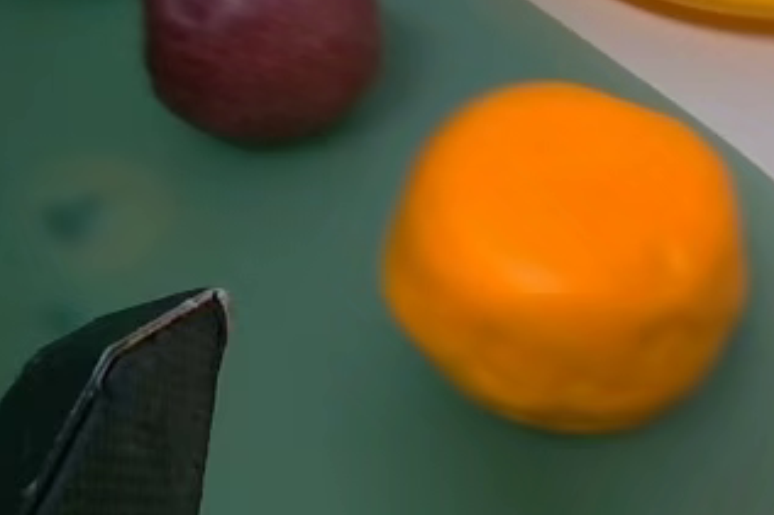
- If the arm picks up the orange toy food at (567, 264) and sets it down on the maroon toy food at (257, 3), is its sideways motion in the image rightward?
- no
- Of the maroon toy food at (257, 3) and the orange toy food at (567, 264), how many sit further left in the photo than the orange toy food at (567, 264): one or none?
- one
